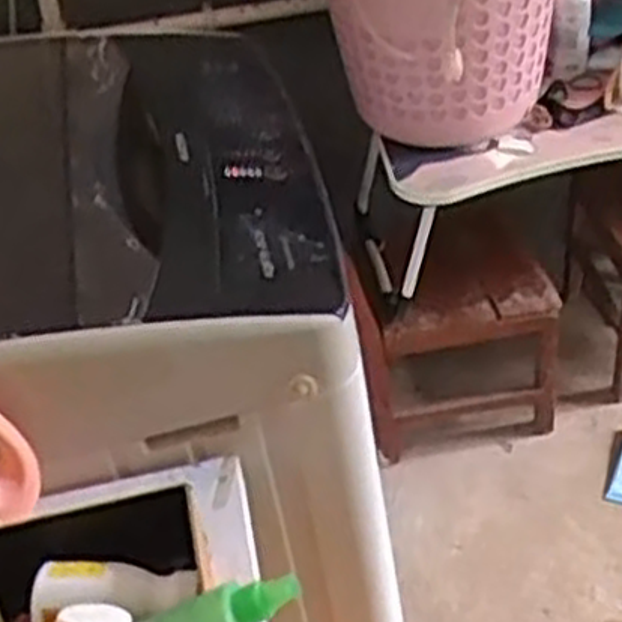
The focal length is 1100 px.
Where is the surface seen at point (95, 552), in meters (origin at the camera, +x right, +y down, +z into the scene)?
(-0.148, 0.167, 0.773)

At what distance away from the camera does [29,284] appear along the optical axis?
876mm

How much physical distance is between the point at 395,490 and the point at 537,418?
26.0 centimetres

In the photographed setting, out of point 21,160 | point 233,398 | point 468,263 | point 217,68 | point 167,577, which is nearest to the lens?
point 167,577

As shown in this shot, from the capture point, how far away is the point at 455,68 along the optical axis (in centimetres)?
138.8

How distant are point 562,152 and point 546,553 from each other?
602 millimetres

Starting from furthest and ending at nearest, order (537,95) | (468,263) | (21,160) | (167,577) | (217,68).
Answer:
(468,263), (537,95), (217,68), (21,160), (167,577)

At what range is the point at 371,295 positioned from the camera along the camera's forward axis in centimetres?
163.6

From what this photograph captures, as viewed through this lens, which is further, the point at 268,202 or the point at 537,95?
the point at 537,95

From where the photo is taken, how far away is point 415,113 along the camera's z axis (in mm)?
1476

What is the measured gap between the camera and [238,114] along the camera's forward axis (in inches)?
41.99

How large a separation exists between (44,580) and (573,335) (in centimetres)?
132.8

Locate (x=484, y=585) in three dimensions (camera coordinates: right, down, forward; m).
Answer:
(0.257, 0.406, 1.610)

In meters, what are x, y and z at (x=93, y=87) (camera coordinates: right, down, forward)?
(-0.211, -0.219, 1.092)

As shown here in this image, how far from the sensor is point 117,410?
854 mm

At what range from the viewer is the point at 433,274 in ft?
5.705

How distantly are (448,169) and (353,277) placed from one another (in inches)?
8.92

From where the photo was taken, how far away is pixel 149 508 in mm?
764

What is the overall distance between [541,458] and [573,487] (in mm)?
74

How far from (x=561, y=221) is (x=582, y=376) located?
27.9 centimetres

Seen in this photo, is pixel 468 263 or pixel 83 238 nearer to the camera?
pixel 83 238

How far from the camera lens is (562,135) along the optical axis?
4.914 feet

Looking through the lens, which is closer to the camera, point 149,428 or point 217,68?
point 149,428
